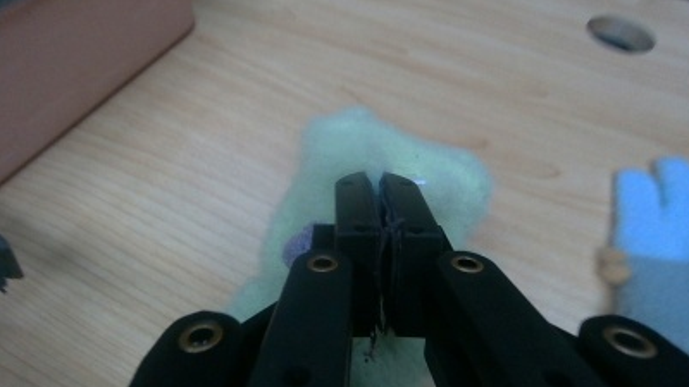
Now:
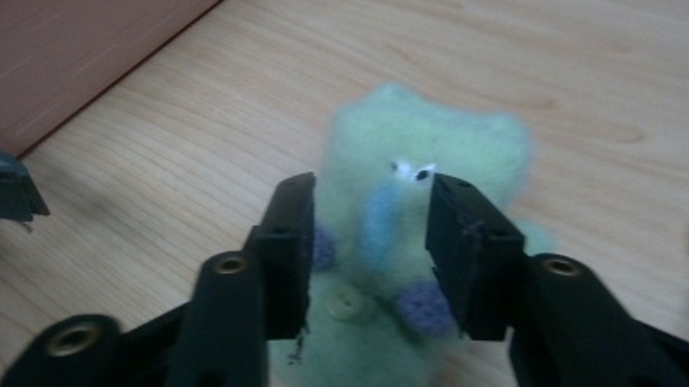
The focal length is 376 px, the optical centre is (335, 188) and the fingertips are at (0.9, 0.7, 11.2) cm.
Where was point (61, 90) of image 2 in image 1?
[16, 138]
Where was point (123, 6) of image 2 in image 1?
[82, 52]
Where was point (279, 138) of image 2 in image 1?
[244, 181]
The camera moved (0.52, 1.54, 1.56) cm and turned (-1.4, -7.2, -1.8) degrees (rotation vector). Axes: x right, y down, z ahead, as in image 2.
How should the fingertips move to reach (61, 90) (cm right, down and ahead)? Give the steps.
In image 1: (16, 138)
Lens distortion: small
Corrected for the turn = (16, 138) rotated by (1.4, 7.2, 1.8) degrees = (90, 125)
Disparity in y = 125 - 90 = 35 px
Pixels from centre = 125 - 188 = -63 px
Depth = (focal length · move down - pixels from centre · move ahead) / disparity = (376 · 1.54 - (-63) · 1.56) / 35 = (579.04 - (-98.28)) / 35 = 677.32 / 35 = 19.4 cm
Right of the camera ≈ -14.3 cm
Down from the camera ≈ -5.1 cm
Offset = (right, down, depth) - fingertips = (-14.3, -5.1, 19.4) - (0.9, 0.7, 11.2) = (-15.2, -5.8, 8.2) cm
Is that point where the fingertips would close? no
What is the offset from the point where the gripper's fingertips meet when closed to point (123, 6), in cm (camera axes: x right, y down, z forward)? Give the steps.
In image 1: (82, 52)
Lens distortion: small
Corrected for the turn = (82, 52) rotated by (1.4, 7.2, 1.8) degrees = (148, 45)
Disparity in y = 45 - 6 = 39 px
Pixels from centre = 45 - 188 = -143 px
Depth = (focal length · move down - pixels from centre · move ahead) / disparity = (376 · 1.54 - (-143) · 1.56) / 39 = (579.04 - (-223.08)) / 39 = 802.12 / 39 = 20.6 cm
Right of the camera ≈ -11.8 cm
Down from the camera ≈ -10.2 cm
Offset = (right, down, depth) - fingertips = (-11.8, -10.2, 20.6) - (0.9, 0.7, 11.2) = (-12.7, -10.9, 9.4) cm
Is that point where the fingertips would close? no
